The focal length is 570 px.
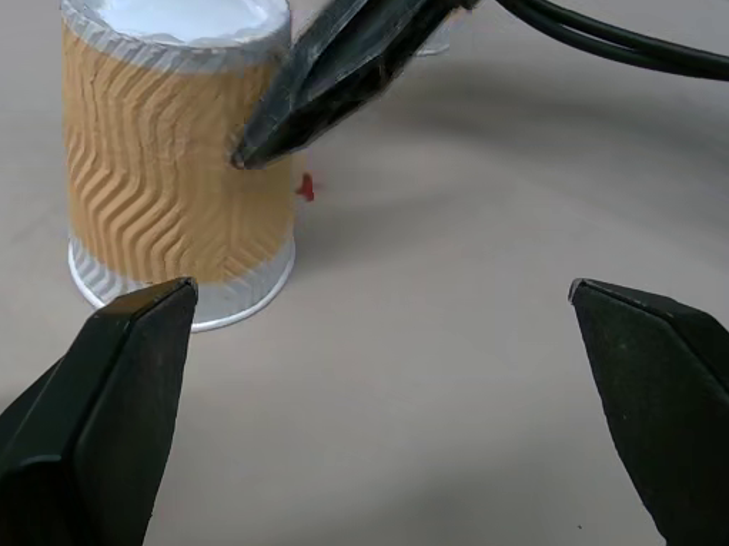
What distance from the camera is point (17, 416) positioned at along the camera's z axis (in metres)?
0.06

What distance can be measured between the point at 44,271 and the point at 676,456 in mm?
176

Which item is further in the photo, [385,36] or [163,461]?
[385,36]

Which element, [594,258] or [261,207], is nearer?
[261,207]

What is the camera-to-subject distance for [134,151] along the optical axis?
0.14 metres

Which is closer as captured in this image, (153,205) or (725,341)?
(725,341)

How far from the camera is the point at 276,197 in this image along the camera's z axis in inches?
6.54

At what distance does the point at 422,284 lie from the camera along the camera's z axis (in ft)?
0.67

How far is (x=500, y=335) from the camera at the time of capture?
0.20 metres

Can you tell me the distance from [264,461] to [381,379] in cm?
4.4

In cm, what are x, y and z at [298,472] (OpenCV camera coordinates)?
(-1.7, 5.2, 14.8)

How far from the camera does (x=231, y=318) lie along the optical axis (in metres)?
0.18

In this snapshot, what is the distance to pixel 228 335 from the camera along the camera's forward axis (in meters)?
0.17

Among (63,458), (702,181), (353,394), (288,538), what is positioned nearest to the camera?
(63,458)

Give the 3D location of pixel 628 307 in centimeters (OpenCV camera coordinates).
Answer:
(4.0, 0.5, 8.8)

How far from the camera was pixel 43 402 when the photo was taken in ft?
0.20

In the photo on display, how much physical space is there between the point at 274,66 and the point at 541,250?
0.14 m

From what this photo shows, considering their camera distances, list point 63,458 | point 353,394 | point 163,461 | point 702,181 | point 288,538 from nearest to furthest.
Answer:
point 63,458, point 163,461, point 288,538, point 353,394, point 702,181

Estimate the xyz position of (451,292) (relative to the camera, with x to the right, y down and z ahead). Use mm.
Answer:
(31, 7, 206)

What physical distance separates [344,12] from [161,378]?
0.10 m

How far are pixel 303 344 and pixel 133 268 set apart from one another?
5.6cm

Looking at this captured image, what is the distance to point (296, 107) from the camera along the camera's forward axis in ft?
0.45

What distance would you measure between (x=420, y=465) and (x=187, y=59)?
119mm
